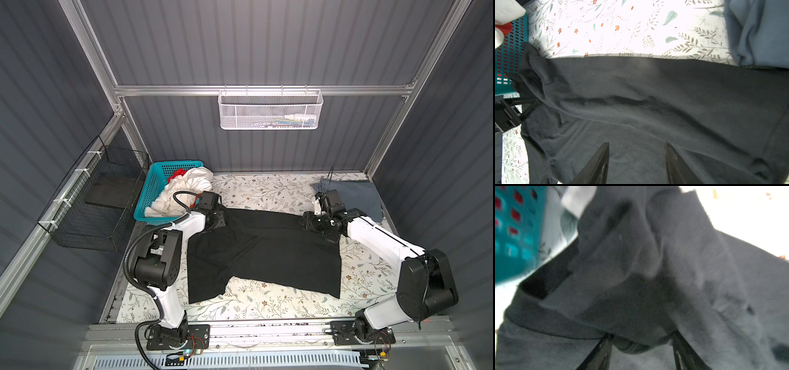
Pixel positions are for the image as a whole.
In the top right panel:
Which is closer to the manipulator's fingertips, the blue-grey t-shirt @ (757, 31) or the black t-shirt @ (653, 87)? the black t-shirt
